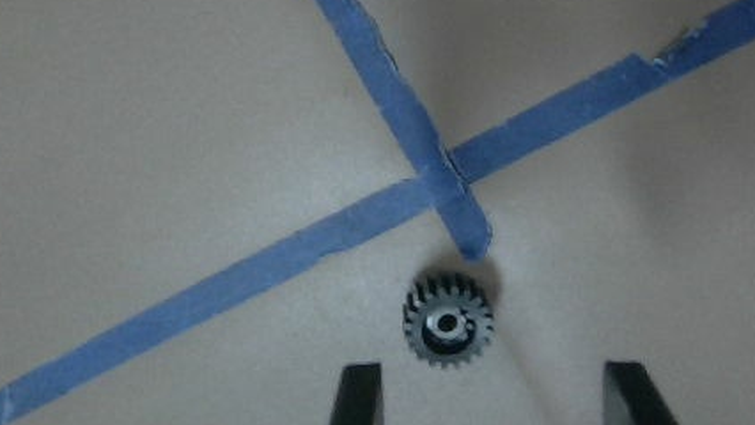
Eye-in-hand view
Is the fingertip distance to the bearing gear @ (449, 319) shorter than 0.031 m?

no

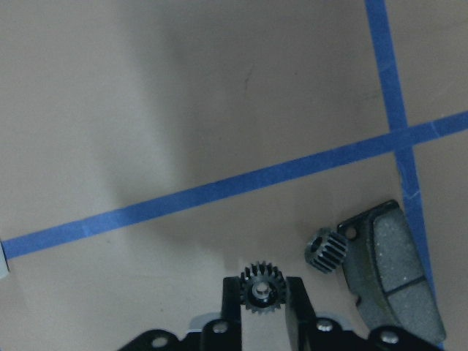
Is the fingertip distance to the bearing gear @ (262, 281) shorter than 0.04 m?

yes

